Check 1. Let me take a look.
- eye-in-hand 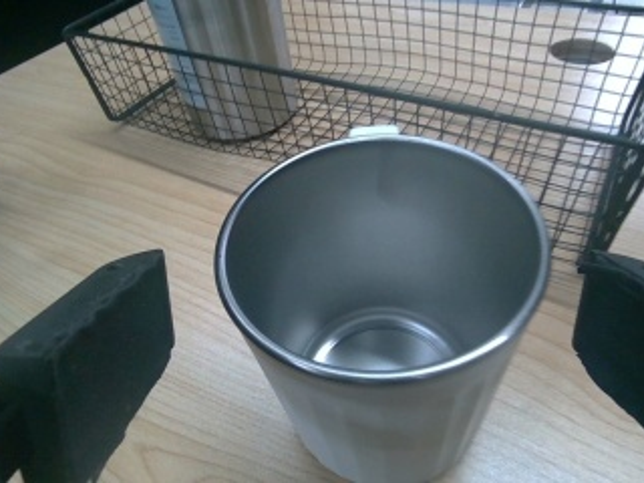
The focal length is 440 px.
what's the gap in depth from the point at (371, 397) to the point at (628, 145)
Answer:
Just about 6.4 centimetres.
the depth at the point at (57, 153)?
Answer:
Approximately 36.1 centimetres.
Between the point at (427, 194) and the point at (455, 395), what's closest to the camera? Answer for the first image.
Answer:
The point at (455, 395) is the nearer one.
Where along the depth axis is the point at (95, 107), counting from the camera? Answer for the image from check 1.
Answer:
40.8 centimetres or so.
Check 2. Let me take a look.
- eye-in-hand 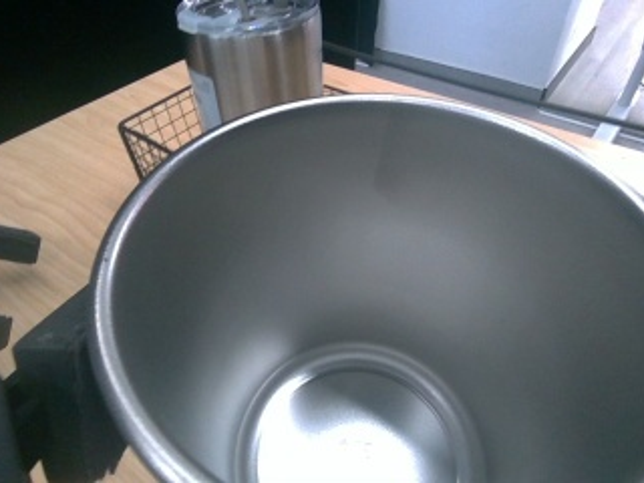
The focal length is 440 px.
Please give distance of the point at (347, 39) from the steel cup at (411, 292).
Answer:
Straight line: 151.2 centimetres.
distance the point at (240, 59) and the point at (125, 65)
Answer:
About 94.8 centimetres, straight-line.
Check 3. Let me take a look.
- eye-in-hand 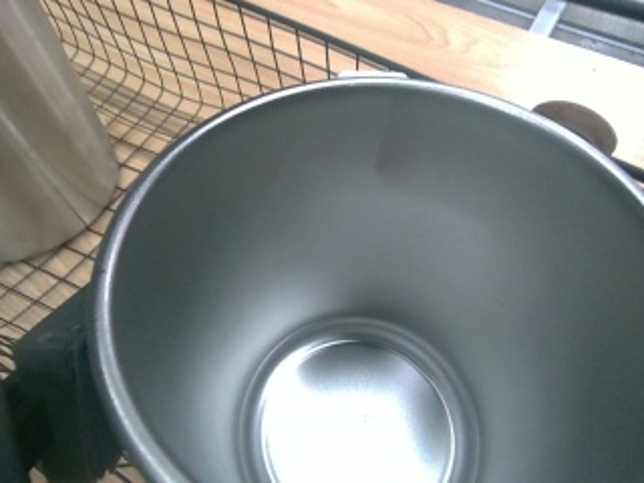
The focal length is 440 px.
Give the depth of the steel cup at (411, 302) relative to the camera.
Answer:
Estimated at 12.5 centimetres.
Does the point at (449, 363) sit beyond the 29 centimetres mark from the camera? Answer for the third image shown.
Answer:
no
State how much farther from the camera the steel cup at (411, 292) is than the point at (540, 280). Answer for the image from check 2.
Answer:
Depth difference is 2.8 centimetres.
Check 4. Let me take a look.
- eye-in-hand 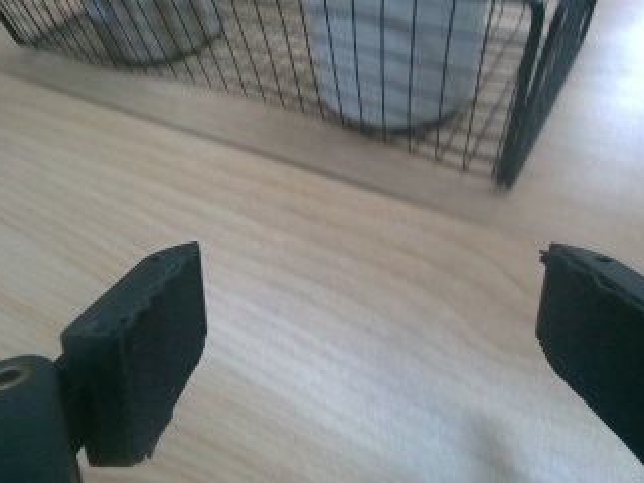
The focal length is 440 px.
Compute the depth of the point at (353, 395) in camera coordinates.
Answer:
Depth: 14.0 centimetres.
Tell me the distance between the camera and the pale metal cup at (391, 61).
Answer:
Estimated at 18.9 centimetres.
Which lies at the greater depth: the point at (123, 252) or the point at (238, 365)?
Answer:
The point at (123, 252), it's more distant.
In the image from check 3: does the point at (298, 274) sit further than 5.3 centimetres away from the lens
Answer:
yes
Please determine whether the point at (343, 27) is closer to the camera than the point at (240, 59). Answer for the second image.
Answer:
no
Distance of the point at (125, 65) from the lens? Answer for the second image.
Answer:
About 103.9 centimetres.
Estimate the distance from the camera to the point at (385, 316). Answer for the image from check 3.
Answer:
Roughly 13.2 centimetres.
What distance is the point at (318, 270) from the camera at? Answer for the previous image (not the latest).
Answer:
12.2 centimetres.
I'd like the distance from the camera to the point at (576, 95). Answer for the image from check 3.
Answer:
The camera is 26.4 centimetres from the point at (576, 95).
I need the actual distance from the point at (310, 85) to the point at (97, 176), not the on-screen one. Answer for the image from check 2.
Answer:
approx 26.9 centimetres
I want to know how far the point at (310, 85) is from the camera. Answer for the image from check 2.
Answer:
That's 27.6 centimetres.
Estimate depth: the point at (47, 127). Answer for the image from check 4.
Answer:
About 26.9 centimetres from the camera.
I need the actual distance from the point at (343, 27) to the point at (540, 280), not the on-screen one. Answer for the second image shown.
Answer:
I get 152.8 centimetres.
